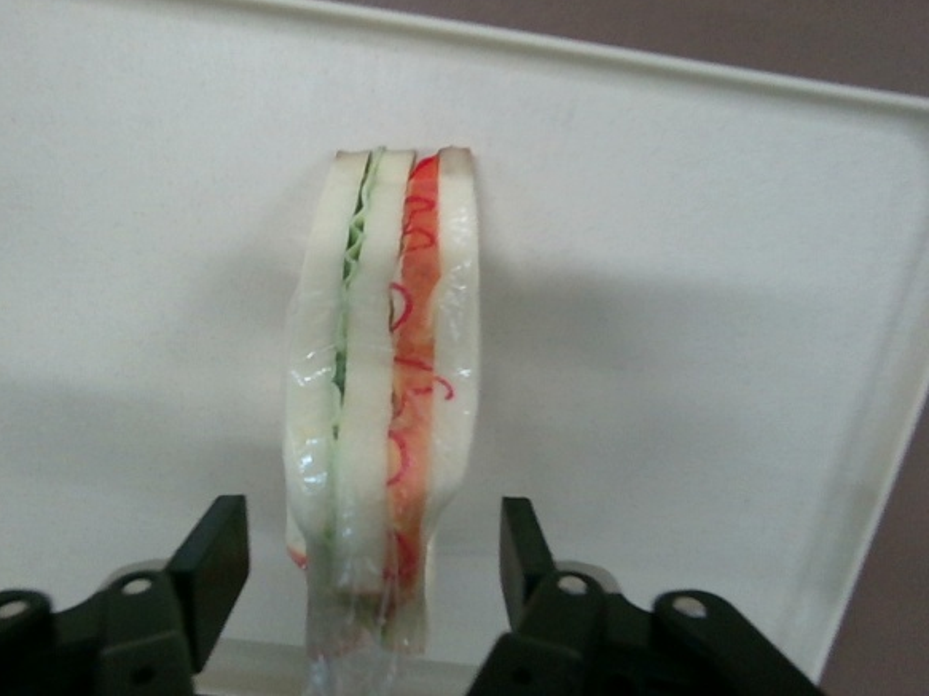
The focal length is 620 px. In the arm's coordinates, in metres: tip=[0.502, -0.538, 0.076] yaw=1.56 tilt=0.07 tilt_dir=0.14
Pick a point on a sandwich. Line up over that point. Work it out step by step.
Sandwich: pixel (383, 394)
Spot straight below the gripper: (377, 519)
Offset right in the picture ≈ 0.004 m
Offset up in the picture ≈ 0.038 m
Picture right, in the arm's axes = (cos(yaw), sin(yaw)) = (cos(1.56), sin(1.56)) = (0.011, 1.000)
Picture up, in the arm's axes = (-sin(yaw), cos(yaw)) = (-1.000, 0.011)
Move = offset right × picture right + offset up × picture up = 0.004 × (0.011, 1.000) + 0.038 × (-1.000, 0.011) = (-0.038, 0.004) m
Target = tip + move = (0.502, -0.538) + (-0.038, 0.004) = (0.464, -0.534) m
Distance to move = √((-0.038)² + 0.004²) = 0.038 m
Already lined up (within 0.02 m)? 0.038 ≥ 0.02, so no
